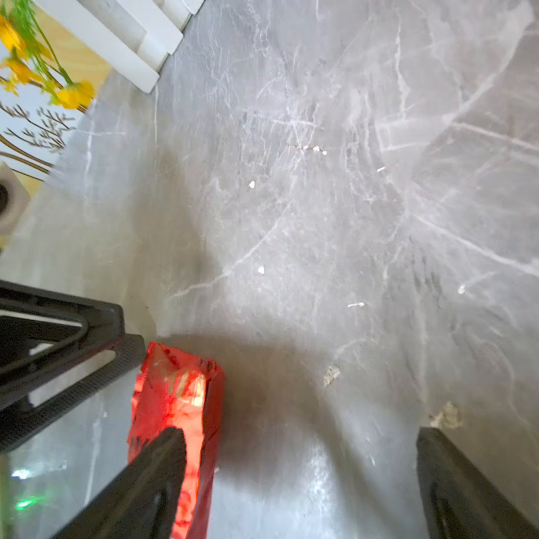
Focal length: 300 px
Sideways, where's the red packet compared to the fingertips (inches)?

2.0 in to the left.

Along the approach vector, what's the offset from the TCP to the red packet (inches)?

1.2 in.

